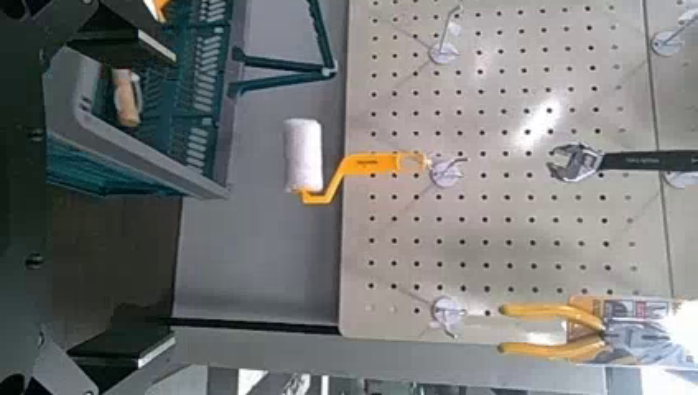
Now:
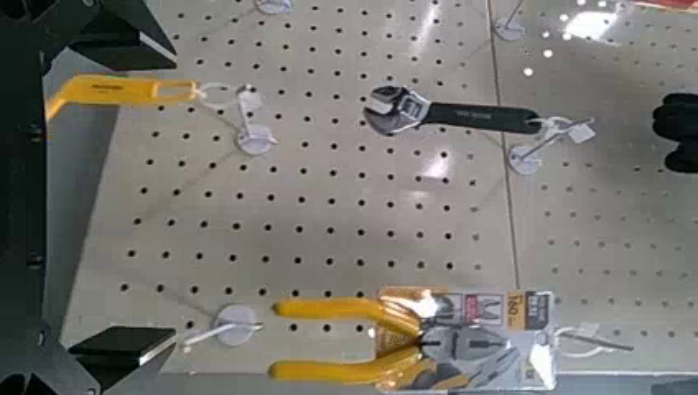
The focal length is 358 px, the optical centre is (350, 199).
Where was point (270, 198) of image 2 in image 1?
[461, 219]
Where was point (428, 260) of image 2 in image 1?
[589, 264]
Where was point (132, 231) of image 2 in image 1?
[369, 247]
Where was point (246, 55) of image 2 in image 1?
[428, 103]
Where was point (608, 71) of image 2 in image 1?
out of view
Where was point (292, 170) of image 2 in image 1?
[475, 197]
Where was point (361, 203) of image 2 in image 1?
[531, 220]
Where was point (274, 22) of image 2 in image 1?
[446, 70]
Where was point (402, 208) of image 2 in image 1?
[565, 222]
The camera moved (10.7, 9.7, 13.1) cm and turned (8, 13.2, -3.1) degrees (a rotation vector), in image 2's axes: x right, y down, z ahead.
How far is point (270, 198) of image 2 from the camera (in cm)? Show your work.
Same point in image 1: (461, 219)
Lens distortion: small
Corrected for the turn = (461, 219) rotated by (-8, -13.2, 3.1) degrees = (374, 272)
Shift in x = 374 - 270 = 104 px
Pixels from centre = 374 - 350 = 24 px
Depth = (focal length · move right - pixels from centre · move ahead) / shift = (358 · 10.7 - 24 · 13.1) / 104 = (3830.6 - 314.4) / 104 = 3516.2 / 104 = 33.8 cm
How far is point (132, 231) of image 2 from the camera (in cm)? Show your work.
Same point in image 1: (369, 247)
Lens distortion: small
Corrected for the turn = (369, 247) rotated by (-8, -13.2, 3.1) degrees = (281, 299)
Shift in x = 281 - 132 = 149 px
Pixels from centre = 281 - 350 = -69 px
Depth = (focal length · move right - pixels from centre · move ahead) / shift = (358 · 10.7 - (-69) · 13.1) / 149 = (3830.6 - (-903.9)) / 149 = 4734.5 / 149 = 31.8 cm
